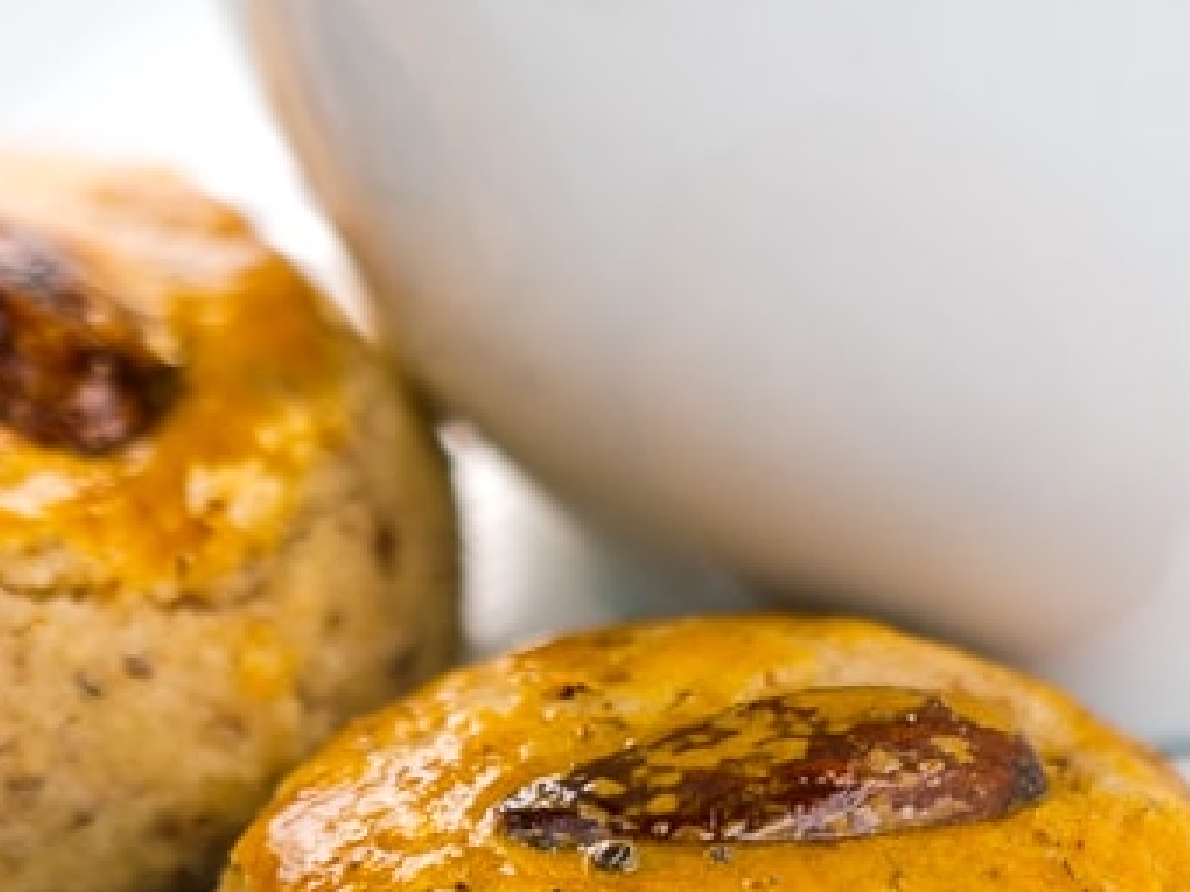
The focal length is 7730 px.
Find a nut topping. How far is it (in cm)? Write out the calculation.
Location: (782, 778)
Edge pixels: (498, 809), (1034, 746)
Size in the image = sqrt((1034 - 498)**2 + (809 - 746)**2) = 540 px
Actual size ~ 2.2 cm
Distance = focal length * actual size / size in the image = 7730 * 2.2 / 540 = 31.5 cm
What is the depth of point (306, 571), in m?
0.344
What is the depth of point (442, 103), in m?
0.346
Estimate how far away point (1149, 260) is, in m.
0.334
